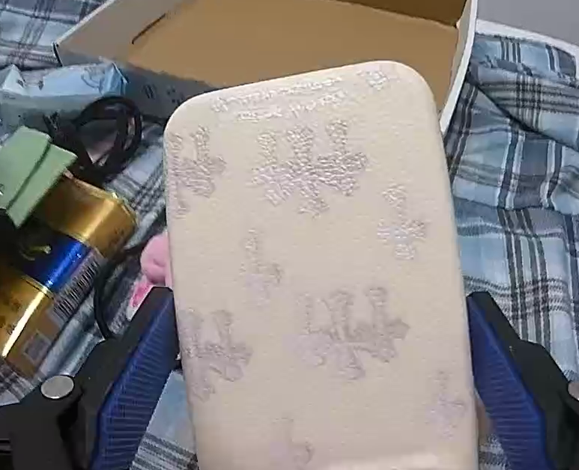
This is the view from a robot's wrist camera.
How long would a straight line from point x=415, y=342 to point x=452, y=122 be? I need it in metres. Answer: 0.188 m
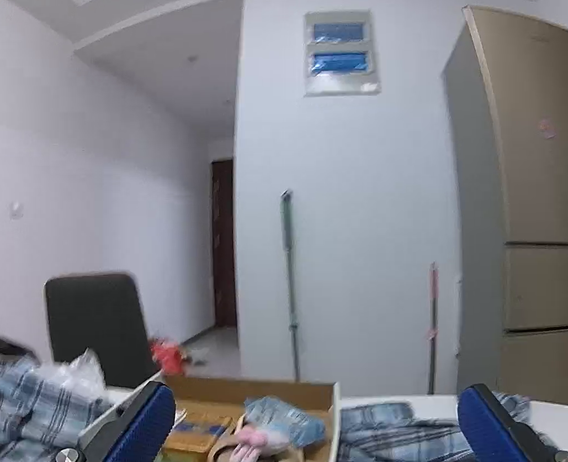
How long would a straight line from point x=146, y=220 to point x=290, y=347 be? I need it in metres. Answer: 2.050 m
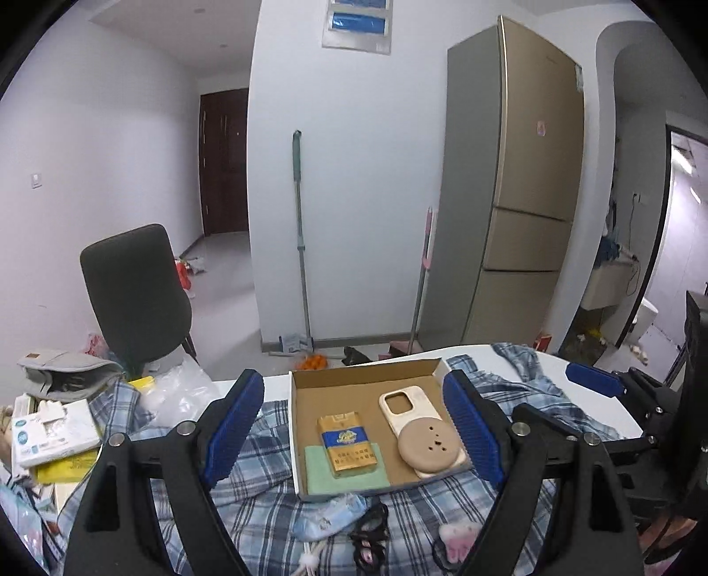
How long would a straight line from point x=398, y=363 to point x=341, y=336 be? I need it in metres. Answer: 1.212 m
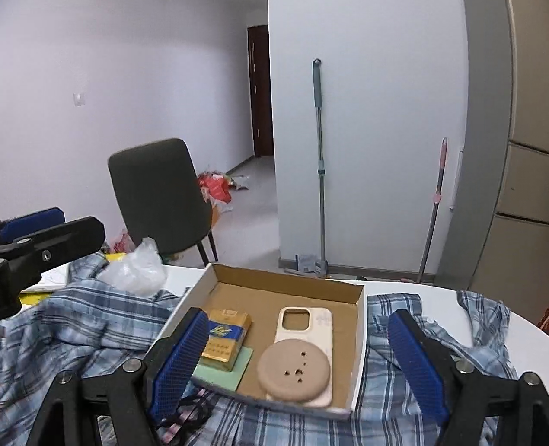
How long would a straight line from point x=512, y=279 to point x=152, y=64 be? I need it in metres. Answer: 2.813 m
